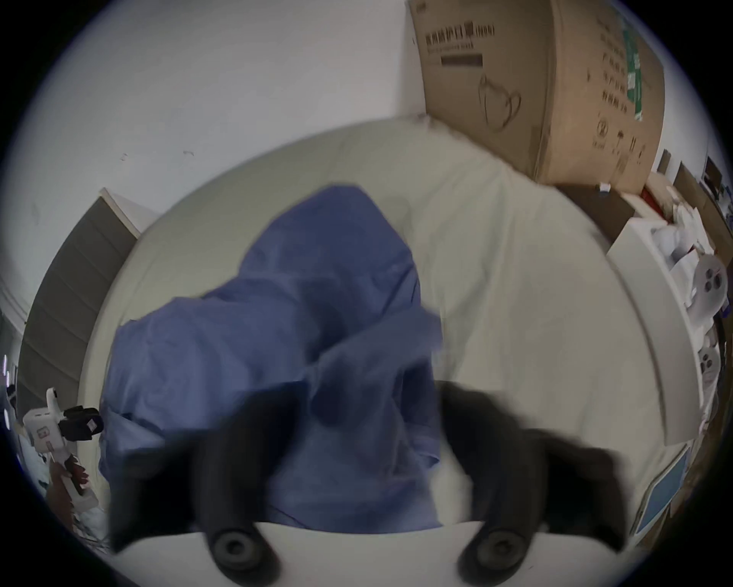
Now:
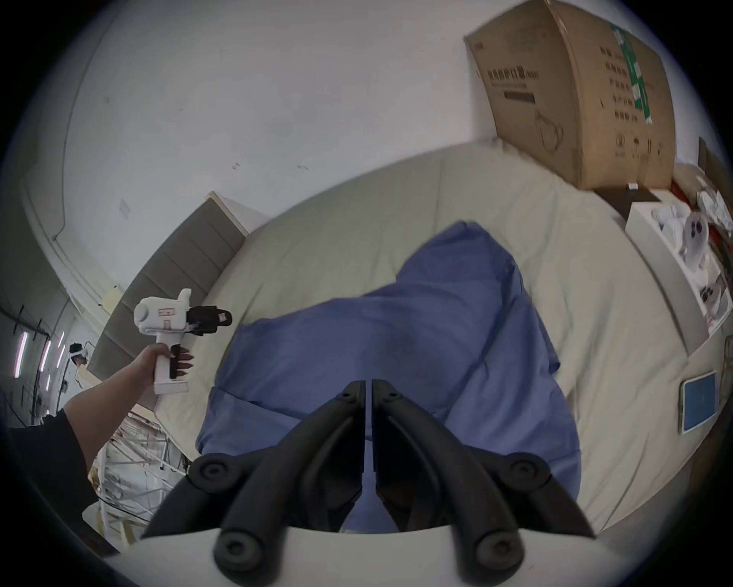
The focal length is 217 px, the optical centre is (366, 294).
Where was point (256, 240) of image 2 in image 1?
[141, 243]
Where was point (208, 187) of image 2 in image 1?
[99, 184]
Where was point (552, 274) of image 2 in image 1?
[489, 359]
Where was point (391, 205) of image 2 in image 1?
[254, 203]
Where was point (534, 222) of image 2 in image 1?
[462, 235]
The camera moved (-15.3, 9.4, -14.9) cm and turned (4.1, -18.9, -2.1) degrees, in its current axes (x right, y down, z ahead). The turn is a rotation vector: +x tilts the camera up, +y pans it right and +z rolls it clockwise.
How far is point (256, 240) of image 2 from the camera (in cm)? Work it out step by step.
In image 1: (141, 243)
Lens distortion: too large to triangulate
Estimated depth ≈ 103.1 cm
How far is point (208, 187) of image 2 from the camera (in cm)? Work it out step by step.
In image 1: (99, 184)
Lens distortion: too large to triangulate
Estimated depth ≈ 100.5 cm
